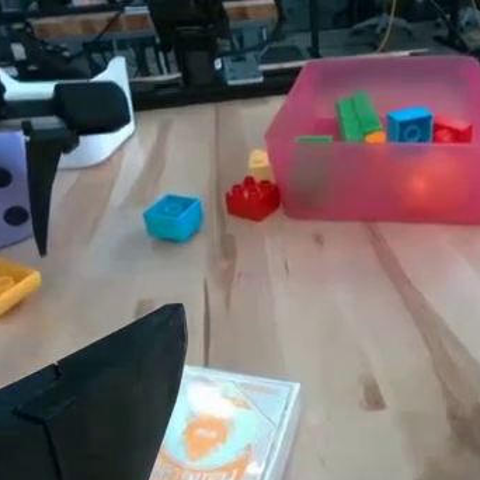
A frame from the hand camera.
Q1. Suppose a grasp at the current spot misses the teal brick at (173, 218). Seen from the camera, which side of the teal brick at (173, 218) did the empty grasp land on, right or left?
A1. right

Q2. If a zoomed-in crop is centered on the teal brick at (173, 218) and I want it on the small red brick at (253, 200) instead, which way do I slide the crop, right or left?
A2. right

